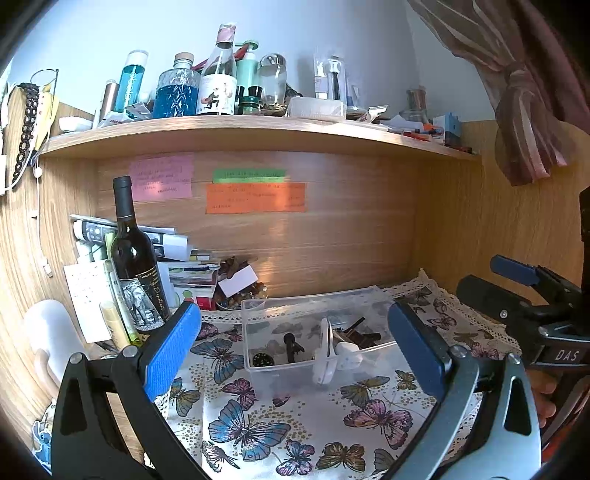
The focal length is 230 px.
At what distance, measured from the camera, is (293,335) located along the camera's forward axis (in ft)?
1.25

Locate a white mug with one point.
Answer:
(52, 332)

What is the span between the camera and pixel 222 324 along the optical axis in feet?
1.22

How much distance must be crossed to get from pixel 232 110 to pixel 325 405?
1.295ft

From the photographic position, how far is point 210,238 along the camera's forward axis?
0.45 m

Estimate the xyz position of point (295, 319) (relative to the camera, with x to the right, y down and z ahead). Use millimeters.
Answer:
(0, 159, 426)

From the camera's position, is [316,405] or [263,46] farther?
[263,46]

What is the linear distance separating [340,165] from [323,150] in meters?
0.08

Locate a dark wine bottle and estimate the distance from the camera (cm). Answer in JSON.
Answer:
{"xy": [135, 258], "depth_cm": 24.2}

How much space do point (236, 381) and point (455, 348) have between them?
295 mm

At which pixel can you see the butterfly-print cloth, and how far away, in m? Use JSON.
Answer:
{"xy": [257, 424], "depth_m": 0.202}

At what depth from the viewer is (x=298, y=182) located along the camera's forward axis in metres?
0.46

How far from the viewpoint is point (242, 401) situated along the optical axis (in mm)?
234

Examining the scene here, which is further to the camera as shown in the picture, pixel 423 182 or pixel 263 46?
pixel 423 182

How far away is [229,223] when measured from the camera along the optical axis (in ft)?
1.48

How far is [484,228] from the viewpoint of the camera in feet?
1.11

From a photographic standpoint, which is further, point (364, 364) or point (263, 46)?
point (263, 46)

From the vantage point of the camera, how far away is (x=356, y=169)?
0.49 metres

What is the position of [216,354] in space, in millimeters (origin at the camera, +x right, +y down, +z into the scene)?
(-125, 183, 310)

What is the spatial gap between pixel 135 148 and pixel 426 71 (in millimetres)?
734
